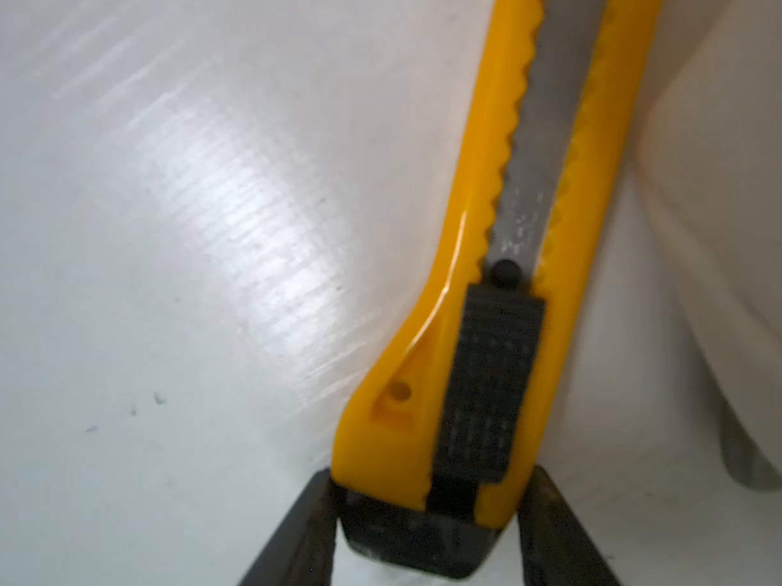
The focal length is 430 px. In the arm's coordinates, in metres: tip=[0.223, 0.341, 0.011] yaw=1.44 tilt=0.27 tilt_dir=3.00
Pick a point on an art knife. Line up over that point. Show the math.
Art knife: at (395, 406)
Spot straight below the gripper: (421, 498)
Gap right in the image ≈ -0.004 m
Gap up in the image ≈ 0.026 m
Image right, in the arm's axes = (cos(yaw), sin(yaw)) = (cos(1.44), sin(1.44)) = (0.130, 0.991)
Image up, in the arm's axes = (-sin(yaw), cos(yaw)) = (-0.991, 0.130)
Move = gap right · image right + gap up · image up = -0.004 · (0.130, 0.991) + 0.026 · (-0.991, 0.130) = (-0.026, -0.001) m
New position = tip + move = (0.223, 0.341) + (-0.026, -0.001) = (0.197, 0.340) m
Length of the move = √((-0.026)² + (-0.001)²) = 0.026 m
Lined up before the move (within 0.02 m)? 0.026 ≥ 0.02, so no
